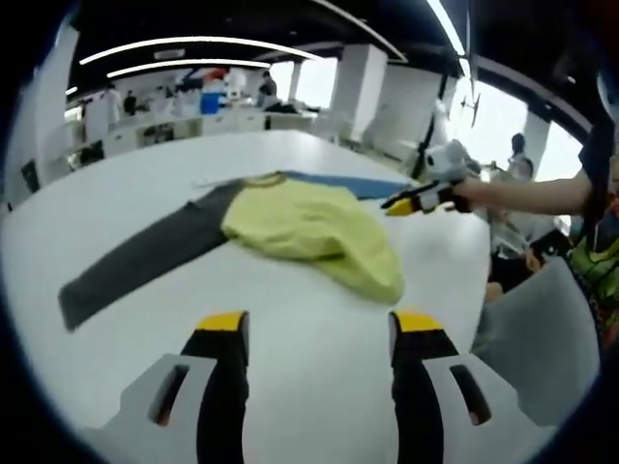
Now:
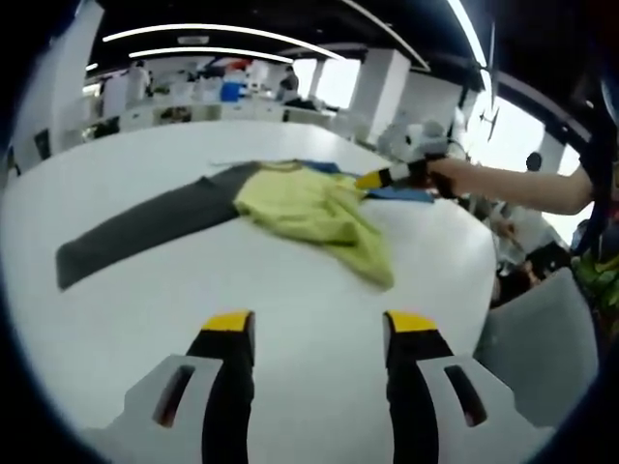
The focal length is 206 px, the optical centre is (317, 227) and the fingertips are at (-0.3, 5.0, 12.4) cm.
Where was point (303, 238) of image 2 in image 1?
[293, 257]
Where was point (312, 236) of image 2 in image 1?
[301, 254]
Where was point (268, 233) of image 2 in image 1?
[258, 255]
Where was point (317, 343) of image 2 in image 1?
[316, 360]
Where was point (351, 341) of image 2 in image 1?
[349, 356]
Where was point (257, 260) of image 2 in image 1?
[250, 284]
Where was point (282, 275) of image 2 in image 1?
[276, 298]
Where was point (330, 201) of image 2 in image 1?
[316, 214]
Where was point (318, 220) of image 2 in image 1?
[305, 237]
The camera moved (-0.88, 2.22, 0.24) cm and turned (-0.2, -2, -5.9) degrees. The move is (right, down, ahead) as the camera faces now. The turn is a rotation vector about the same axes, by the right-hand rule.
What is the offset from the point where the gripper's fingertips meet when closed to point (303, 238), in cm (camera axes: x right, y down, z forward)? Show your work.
Same point in image 1: (293, 257)
Lens distortion: small
Corrected for the turn = (293, 257) rotated by (0.2, 2, 5.9) degrees = (297, 254)
Disparity in y = 254 − 238 = 16 px
Pixels from centre = 254 − 227 = 27 px
Depth = (focal length × move down − pixels from centre × move ahead) / disparity = (206 × 2.22 − 27 × 0.24) / 16 = (457.32 − 6.48) / 16 = 450.84 / 16 = 28.2 cm
Right of the camera = (x − centre x) × depth / focal length = (303 − 317) × 28.2 / 206 = -1.9 cm
Down from the camera = (y − centre y) × depth / focal length = (238 − 227) × 28.2 / 206 = 1.5 cm
From the fingertips = (right, down, depth) − fingertips = (-1.9, 1.5, 28.2) − (-0.3, 5.0, 12.4) = (-1.6, -3.5, 15.8) cm
Is that point where the fingertips would close? no
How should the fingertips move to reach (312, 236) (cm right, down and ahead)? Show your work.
Same point in image 1: (301, 254)
Lens distortion: small
Corrected for the turn = (301, 254) rotated by (0.2, 2, 5.9) degrees = (306, 252)
Disparity in y = 252 − 236 = 16 px
Pixels from centre = 252 − 227 = 25 px
Depth = (focal length × move down − pixels from centre × move ahead) / disparity = (206 × 2.22 − 25 × 0.24) / 16 = (457.32 − 6) / 16 = 451.32 / 16 = 28.2 cm
Right of the camera = (x − centre x) × depth / focal length = (312 − 317) × 28.2 / 206 = -0.7 cm
Down from the camera = (y − centre y) × depth / focal length = (236 − 227) × 28.2 / 206 = 1.2 cm
From the fingertips = (right, down, depth) − fingertips = (-0.7, 1.2, 28.2) − (-0.3, 5.0, 12.4) = (-0.4, -3.8, 15.8) cm
Is that point where the fingertips would close? no
